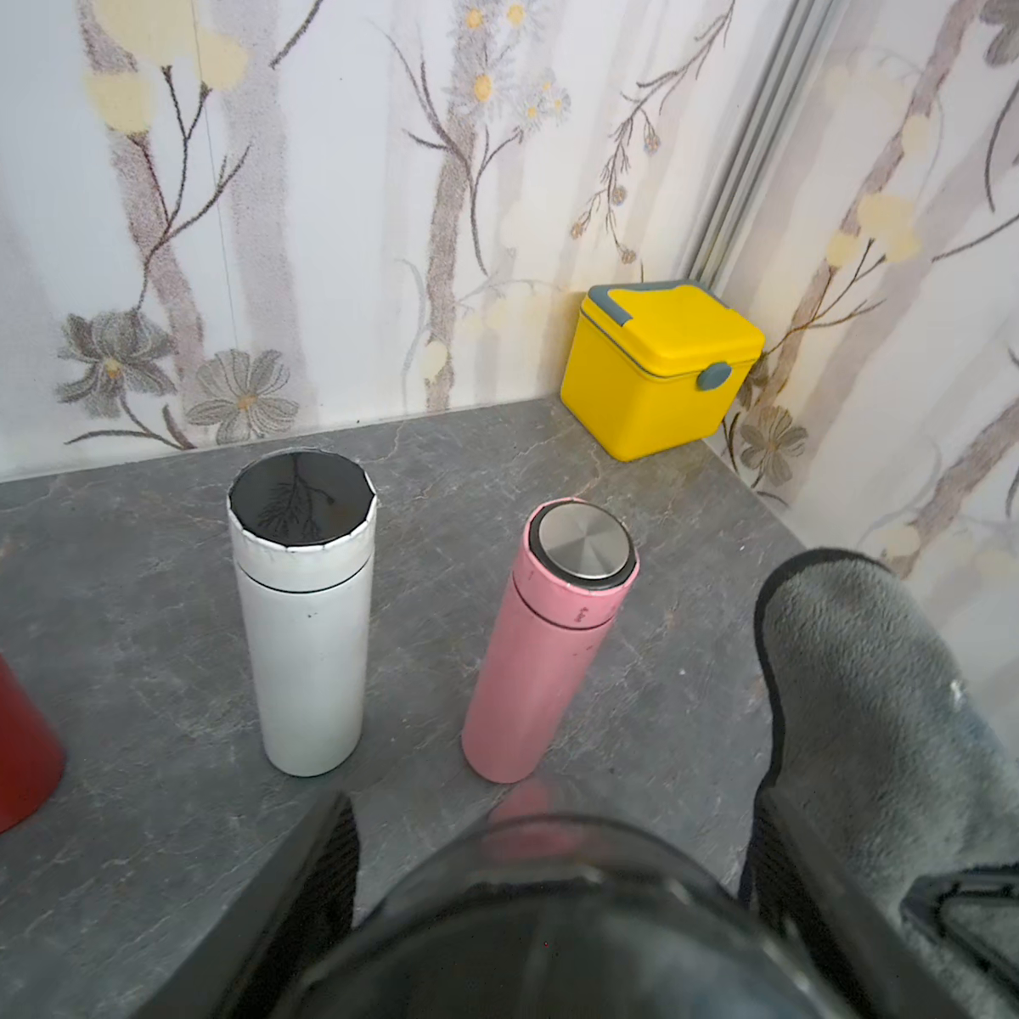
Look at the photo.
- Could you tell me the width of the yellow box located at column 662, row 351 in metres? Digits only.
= 0.232
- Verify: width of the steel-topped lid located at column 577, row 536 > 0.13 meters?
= Nope.
